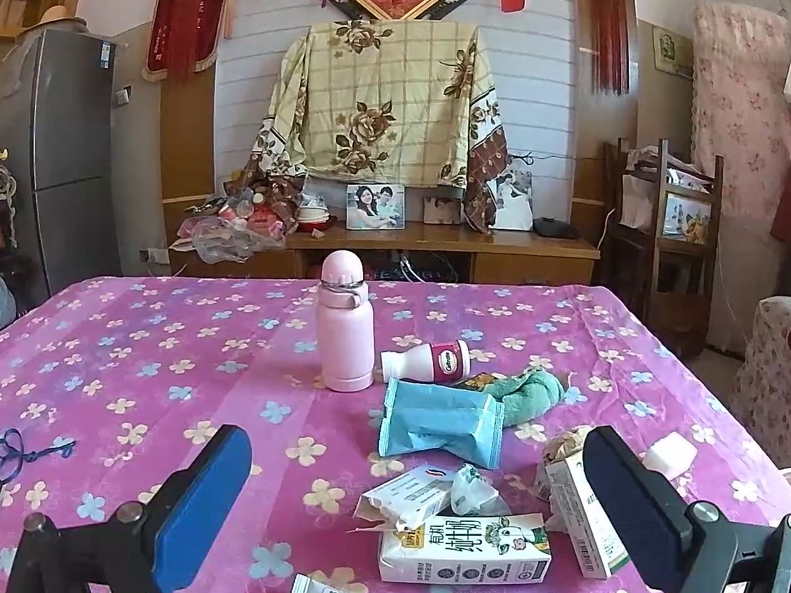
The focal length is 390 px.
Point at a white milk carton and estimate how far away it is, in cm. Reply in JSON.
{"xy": [448, 550], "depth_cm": 23.3}
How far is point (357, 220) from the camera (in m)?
1.650
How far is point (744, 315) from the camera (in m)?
1.329
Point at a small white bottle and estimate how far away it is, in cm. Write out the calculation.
Pixel: (445, 361)
Edges: (381, 369), (469, 359)
Apparent span = sqrt((469 - 381)^2 + (369 - 359)^2) = 89 px
True span: about 11.0 cm
Distance = focal length * true span / apparent span = 390 * 11.0 / 89 = 48.2 cm
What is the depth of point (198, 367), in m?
0.511
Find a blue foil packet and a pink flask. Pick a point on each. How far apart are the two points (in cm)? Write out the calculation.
Blue foil packet: at (423, 415), depth: about 38.7 cm
Pink flask: at (343, 312), depth: about 43.8 cm
Offset across the image: about 13.8 cm
Depth offset = 43.8 - 38.7 = 5.1 cm
Total distance = sqrt(offset across the image^2 + depth offset^2) = sqrt(13.8^2 + 5.1^2) = 14.7 cm
